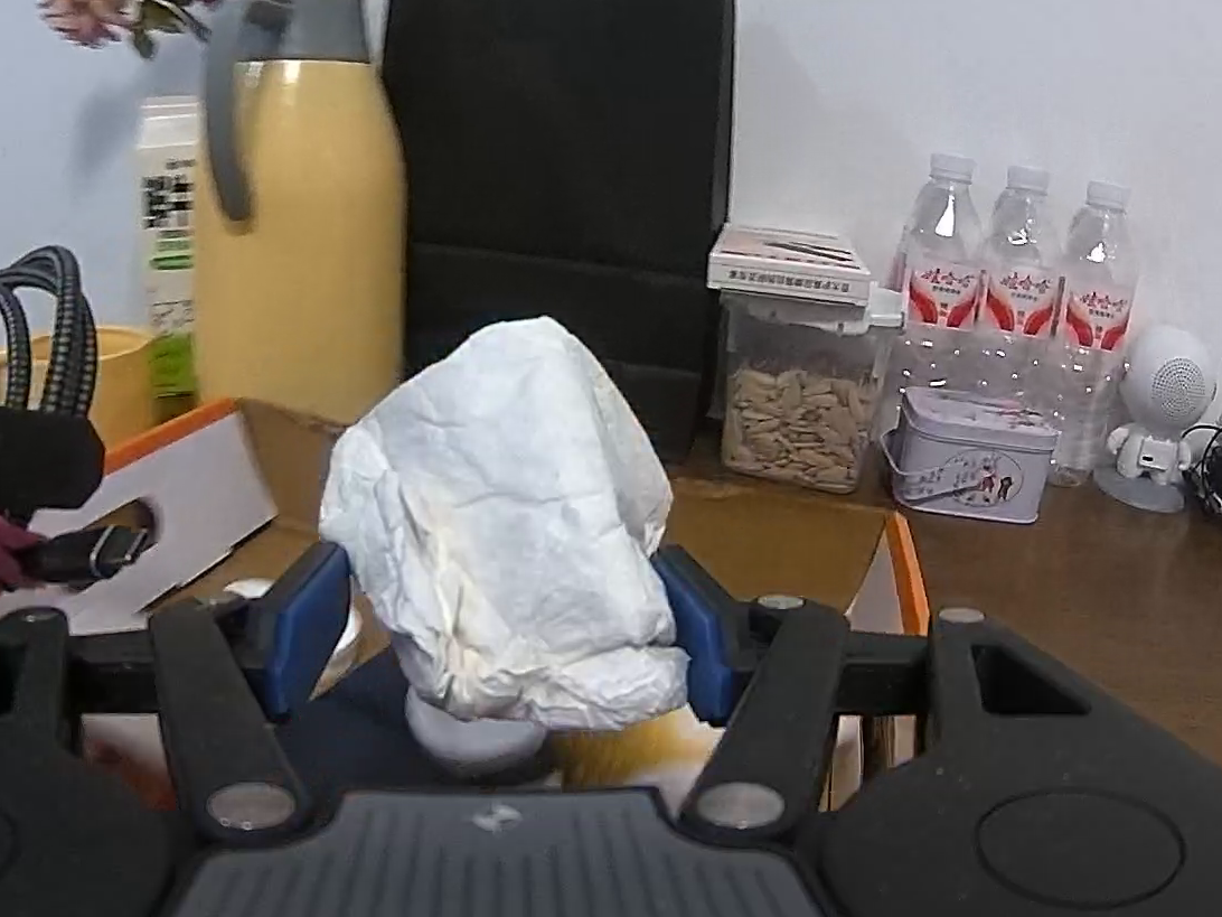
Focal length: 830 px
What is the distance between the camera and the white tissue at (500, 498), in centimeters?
The camera is 12.8 cm from the white tissue at (500, 498).
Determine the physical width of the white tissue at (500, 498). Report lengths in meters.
Around 0.051 m, I'd say.
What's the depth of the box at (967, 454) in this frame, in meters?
0.465 m from the camera.
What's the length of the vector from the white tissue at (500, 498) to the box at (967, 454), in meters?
About 0.450 m, straight-line.
